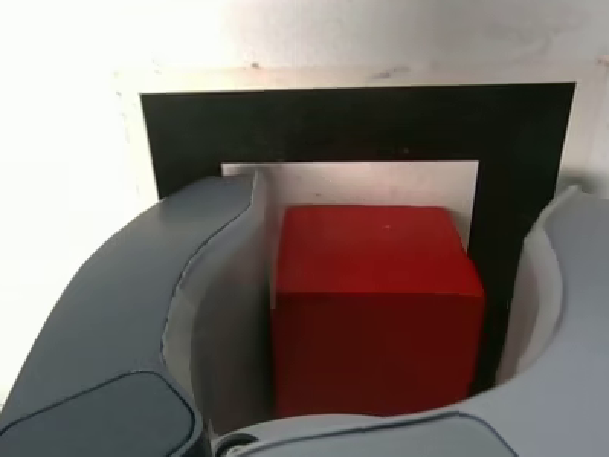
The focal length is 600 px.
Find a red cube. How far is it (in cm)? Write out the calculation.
Location: (374, 304)
Edge pixels: (272, 311), (483, 311)
Span in the image = 483 − 272 = 211 px
True span ≈ 4.1 cm
Depth = focal length × true span ÷ span in the image = 600 × 4.1 ÷ 211 = 11.7 cm
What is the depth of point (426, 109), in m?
0.134
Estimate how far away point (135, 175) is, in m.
0.153
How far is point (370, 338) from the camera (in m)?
0.121
